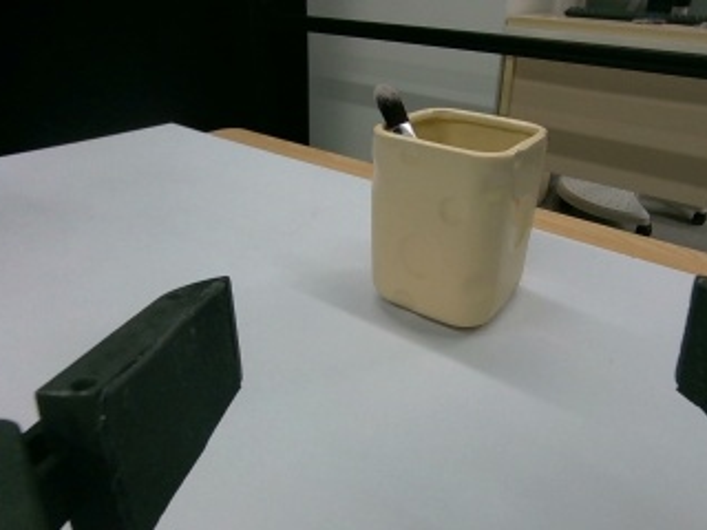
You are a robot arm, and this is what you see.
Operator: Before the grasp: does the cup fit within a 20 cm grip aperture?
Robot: yes
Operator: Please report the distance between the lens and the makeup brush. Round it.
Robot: ~26 cm
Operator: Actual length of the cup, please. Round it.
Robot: ~13 cm
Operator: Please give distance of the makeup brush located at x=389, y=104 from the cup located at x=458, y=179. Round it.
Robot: ~6 cm
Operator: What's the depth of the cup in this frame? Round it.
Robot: ~23 cm
